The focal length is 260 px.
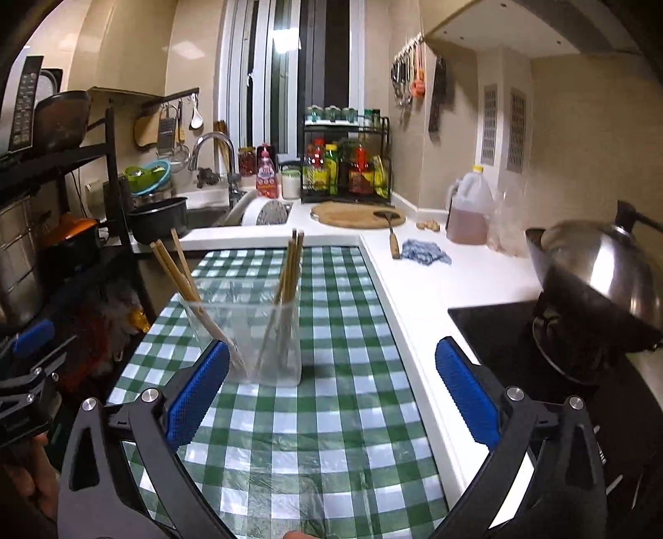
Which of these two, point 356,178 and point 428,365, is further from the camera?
point 356,178

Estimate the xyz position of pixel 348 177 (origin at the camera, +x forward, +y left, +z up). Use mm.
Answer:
(1127, -78, 437)

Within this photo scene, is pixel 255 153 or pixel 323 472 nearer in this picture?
pixel 323 472

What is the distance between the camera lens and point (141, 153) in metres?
1.032

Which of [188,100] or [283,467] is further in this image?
[188,100]

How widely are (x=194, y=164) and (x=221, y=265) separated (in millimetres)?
522

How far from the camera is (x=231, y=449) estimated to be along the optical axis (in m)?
0.240

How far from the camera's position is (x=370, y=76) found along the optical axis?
0.983 m

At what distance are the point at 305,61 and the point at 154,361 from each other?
1422mm

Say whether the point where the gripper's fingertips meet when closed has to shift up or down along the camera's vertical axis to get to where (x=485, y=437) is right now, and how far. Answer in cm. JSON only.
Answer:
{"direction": "down", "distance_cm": 1.7}

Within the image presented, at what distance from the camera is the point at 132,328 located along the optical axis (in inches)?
30.72

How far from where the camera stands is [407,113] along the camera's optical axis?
82.4 centimetres

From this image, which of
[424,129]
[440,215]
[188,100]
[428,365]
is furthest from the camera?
[188,100]

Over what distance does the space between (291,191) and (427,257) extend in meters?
0.799

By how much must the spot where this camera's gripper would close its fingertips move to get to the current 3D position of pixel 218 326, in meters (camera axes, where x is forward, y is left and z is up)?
(0.156, 0.139, -0.031)

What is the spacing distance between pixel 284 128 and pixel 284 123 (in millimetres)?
26

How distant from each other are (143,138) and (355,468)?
1.621 m

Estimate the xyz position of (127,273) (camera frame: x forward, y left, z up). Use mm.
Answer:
(720, 756, -8)

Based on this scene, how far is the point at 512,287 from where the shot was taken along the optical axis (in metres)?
0.486

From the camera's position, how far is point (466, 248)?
27.05 inches

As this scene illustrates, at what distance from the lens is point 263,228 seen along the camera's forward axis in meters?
0.800

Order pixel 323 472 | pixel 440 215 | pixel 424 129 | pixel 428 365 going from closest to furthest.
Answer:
pixel 323 472 → pixel 428 365 → pixel 424 129 → pixel 440 215

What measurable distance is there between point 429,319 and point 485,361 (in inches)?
4.87

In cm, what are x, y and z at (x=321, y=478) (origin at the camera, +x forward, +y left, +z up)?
(21.7, 1.1, -23.4)

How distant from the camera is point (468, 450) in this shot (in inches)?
7.50

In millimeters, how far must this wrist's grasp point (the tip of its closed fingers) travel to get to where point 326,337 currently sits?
318

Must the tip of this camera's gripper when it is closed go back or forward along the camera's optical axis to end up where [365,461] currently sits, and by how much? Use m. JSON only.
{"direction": "forward", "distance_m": 0.108}
